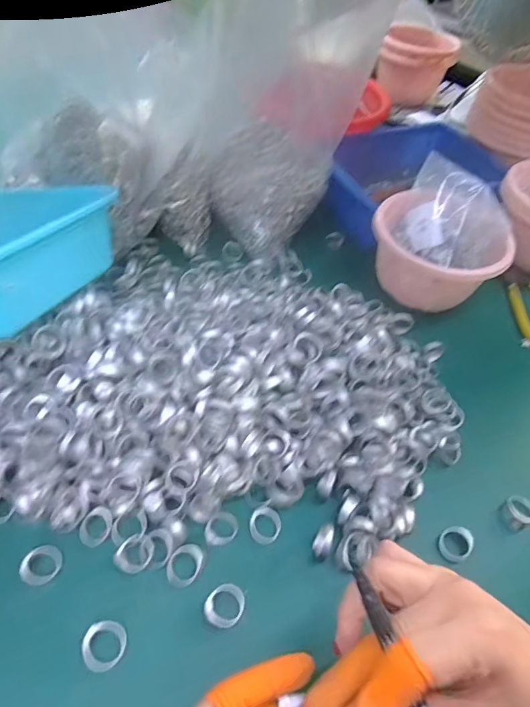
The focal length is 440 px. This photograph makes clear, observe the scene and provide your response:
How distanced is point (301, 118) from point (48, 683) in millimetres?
595

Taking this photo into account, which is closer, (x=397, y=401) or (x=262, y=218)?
(x=397, y=401)

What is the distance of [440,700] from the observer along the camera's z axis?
0.676 ft

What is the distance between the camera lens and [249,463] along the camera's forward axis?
359 millimetres

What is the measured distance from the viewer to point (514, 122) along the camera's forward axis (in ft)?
2.132

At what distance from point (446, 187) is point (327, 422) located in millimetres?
330

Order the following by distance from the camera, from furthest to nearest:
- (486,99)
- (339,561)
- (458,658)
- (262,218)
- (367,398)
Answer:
(486,99), (262,218), (367,398), (339,561), (458,658)

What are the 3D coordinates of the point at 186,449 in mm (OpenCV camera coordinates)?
(-62, 76, 352)

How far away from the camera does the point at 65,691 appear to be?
29.4cm

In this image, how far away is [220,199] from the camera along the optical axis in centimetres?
56.3

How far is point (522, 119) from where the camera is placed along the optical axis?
0.647m

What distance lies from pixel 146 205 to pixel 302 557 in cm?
40.5

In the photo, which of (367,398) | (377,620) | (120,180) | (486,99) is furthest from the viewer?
(486,99)

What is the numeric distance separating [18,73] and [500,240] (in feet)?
2.720

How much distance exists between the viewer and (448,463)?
15.88 inches

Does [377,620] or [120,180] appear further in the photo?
[120,180]

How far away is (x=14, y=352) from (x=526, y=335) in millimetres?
547

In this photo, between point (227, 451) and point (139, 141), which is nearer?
point (227, 451)

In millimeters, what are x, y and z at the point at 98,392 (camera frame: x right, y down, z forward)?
(-137, 32, 366)

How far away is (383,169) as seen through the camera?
2.366 feet

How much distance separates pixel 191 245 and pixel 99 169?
0.459 feet

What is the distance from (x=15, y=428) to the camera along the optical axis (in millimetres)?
349

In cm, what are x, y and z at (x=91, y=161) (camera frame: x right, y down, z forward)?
(-17.9, -19.8, 45.9)
